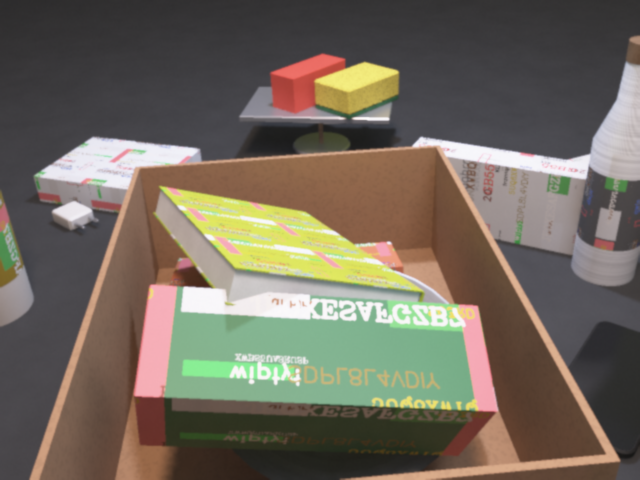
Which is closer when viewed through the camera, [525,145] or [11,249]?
[11,249]

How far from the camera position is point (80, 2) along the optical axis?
187.3 cm

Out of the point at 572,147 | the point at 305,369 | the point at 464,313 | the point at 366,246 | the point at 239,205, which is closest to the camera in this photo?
the point at 305,369

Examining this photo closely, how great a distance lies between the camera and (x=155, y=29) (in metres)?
1.598

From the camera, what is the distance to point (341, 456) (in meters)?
0.479

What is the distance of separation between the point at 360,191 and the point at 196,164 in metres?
0.165

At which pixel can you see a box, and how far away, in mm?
[311, 373], 395 mm

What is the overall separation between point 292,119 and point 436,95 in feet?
1.123

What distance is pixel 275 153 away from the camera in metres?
0.984

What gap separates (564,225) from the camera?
2.359 feet

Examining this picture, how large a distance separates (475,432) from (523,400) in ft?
0.245

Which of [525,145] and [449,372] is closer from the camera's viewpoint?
[449,372]

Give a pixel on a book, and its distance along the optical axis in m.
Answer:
(273,251), 0.468 m

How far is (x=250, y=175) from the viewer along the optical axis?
689 millimetres

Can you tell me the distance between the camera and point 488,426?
0.531 meters

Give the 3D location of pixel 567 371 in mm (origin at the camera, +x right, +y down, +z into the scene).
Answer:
(145, 77, 411)

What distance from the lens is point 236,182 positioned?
692 millimetres

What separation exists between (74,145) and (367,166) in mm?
540

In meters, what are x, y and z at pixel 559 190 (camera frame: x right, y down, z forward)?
(0.241, -0.050, 0.703)
